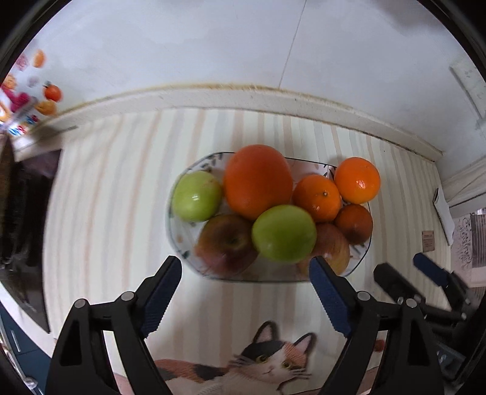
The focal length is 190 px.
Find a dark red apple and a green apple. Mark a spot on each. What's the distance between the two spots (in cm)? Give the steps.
Dark red apple: at (225, 247), depth ≈ 16.5 cm
Green apple: at (284, 233), depth ≈ 14.5 cm
Difference across the image ≈ 5.2 cm
Depth difference = 16.5 - 14.5 = 2.0 cm
Straight-line distance = sqrt(difference across the image^2 + depth difference^2) = sqrt(5.2^2 + 2.0^2) = 5.6 cm
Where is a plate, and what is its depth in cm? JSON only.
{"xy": [183, 233], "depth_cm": 21.0}
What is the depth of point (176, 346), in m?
0.19
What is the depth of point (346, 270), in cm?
21.1
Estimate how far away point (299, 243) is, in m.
0.15
